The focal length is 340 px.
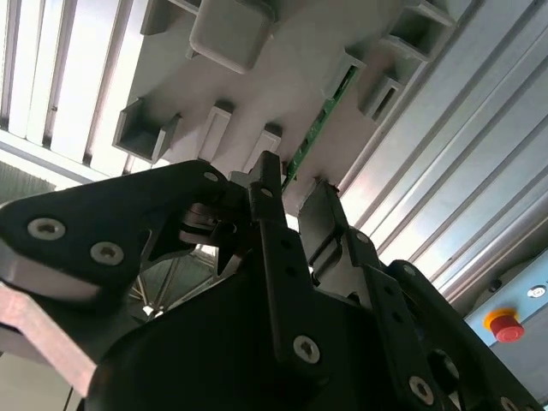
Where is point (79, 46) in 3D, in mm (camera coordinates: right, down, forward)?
(-162, -131, 280)

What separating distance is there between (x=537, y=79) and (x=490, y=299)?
0.740 ft

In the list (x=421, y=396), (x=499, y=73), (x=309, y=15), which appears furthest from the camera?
(x=499, y=73)

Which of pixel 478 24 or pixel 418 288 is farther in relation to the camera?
pixel 478 24

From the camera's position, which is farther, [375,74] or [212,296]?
[375,74]

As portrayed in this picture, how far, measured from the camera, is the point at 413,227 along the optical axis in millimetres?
360

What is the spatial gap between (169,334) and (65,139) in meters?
0.330

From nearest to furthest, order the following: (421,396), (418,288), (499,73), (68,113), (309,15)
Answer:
(421,396)
(418,288)
(309,15)
(499,73)
(68,113)

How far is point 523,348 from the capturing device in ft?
1.320

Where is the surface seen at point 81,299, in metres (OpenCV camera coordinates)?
(-0.037, 0.019, 0.066)

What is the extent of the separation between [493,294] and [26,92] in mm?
508

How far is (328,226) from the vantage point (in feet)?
0.441

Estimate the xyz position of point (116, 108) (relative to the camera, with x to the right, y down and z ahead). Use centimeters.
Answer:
(-14.3, -8.6, 30.7)

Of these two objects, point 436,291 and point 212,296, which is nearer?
point 212,296

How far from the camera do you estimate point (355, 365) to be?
0.245 feet

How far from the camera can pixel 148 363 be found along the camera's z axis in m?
0.057

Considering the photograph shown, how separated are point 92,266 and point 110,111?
0.931 ft

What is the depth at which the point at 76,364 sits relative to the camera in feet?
0.205

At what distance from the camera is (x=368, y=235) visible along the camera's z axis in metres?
0.369

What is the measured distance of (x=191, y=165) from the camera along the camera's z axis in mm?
115

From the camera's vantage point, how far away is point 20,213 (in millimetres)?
69

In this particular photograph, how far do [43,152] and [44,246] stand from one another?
1.080 ft

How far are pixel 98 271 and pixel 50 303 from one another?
1.1cm
